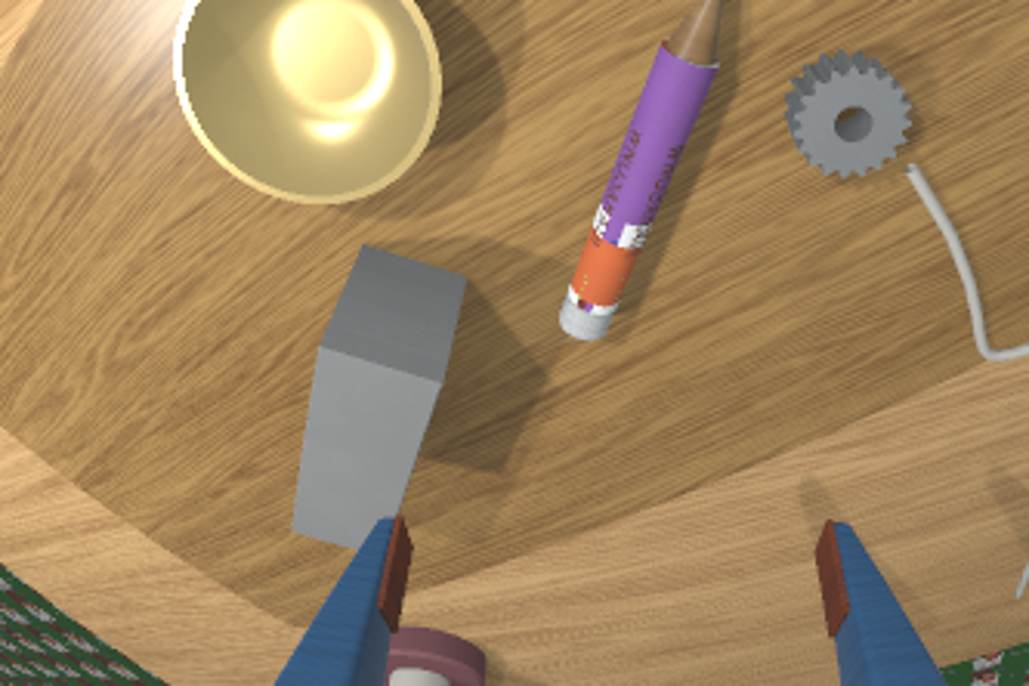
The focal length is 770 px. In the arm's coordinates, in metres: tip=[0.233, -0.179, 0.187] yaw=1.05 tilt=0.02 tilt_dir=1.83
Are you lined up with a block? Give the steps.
Block: at (375, 393)
Spot straight below the gripper: (611, 109)
Error right in the image ~ -0.076 m
Error up in the image ~ -0.071 m
Image right, in the arm's axes = (cos(yaw), sin(yaw)) = (cos(1.05), sin(1.05)) = (0.498, 0.867)
Image up, in the arm's axes = (-sin(yaw), cos(yaw)) = (-0.867, 0.498)
Move = error right * image right + error up * image up = -0.076 * (0.498, 0.867) + (-0.071) * (-0.867, 0.498) = (0.024, -0.101) m
Goal = tip + move = (0.233, -0.179) + (0.024, -0.101) = (0.257, -0.280) m
Length of the move = sqrt(0.024**2 + (-0.101)**2) = 0.104 m
Lined up (within 0.02 m)? 0.104 >= 0.02, so no
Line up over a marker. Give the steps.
Marker: at (644, 165)
Spot straight below the gripper: (611, 109)
Error right in the image ~ 0.010 m
Error up in the image ~ -0.010 m
Image right, in the arm's axes = (cos(yaw), sin(yaw)) = (cos(1.05), sin(1.05)) = (0.498, 0.867)
Image up, in the arm's axes = (-sin(yaw), cos(yaw)) = (-0.867, 0.498)
Move = error right * image right + error up * image up = 0.010 * (0.498, 0.867) + (-0.010) * (-0.867, 0.498) = (0.014, 0.004) m
Goal = tip + move = (0.233, -0.179) + (0.014, 0.004) = (0.247, -0.175) m
Length of the move = sqrt(0.014**2 + 0.004**2) = 0.015 m
Lined up before moving (within 0.02 m)? 0.015 < 0.02, so yes
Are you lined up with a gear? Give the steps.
Gear: at (860, 128)
Spot straight below the gripper: (611, 109)
Error right in the image ~ 0.080 m
Error up in the image ~ 0.001 m
Image right, in the arm's axes = (cos(yaw), sin(yaw)) = (cos(1.05), sin(1.05)) = (0.498, 0.867)
Image up, in the arm's axes = (-sin(yaw), cos(yaw)) = (-0.867, 0.498)
Move = error right * image right + error up * image up = 0.080 * (0.498, 0.867) + 0.001 * (-0.867, 0.498) = (0.039, 0.070) m
Goal = tip + move = (0.233, -0.179) + (0.039, 0.070) = (0.272, -0.109) m
Length of the move = sqrt(0.039**2 + 0.070**2) = 0.080 m
Lined up (within 0.02 m)? 0.080 >= 0.02, so no
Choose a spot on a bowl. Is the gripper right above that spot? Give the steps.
Bowl: at (307, 72)
Spot straight below the gripper: (611, 109)
Error right in the image ~ -0.097 m
Error up in the image ~ 0.018 m
Image right, in the arm's axes = (cos(yaw), sin(yaw)) = (cos(1.05), sin(1.05)) = (0.498, 0.867)
Image up, in the arm's axes = (-sin(yaw), cos(yaw)) = (-0.867, 0.498)
Move = error right * image right + error up * image up = -0.097 * (0.498, 0.867) + 0.018 * (-0.867, 0.498) = (-0.064, -0.075) m
Goal = tip + move = (0.233, -0.179) + (-0.064, -0.075) = (0.169, -0.254) m
Length of the move = sqrt((-0.064)**2 + (-0.075)**2) = 0.099 m
Lined up (within 0.02 m)? 0.099 >= 0.02, so no
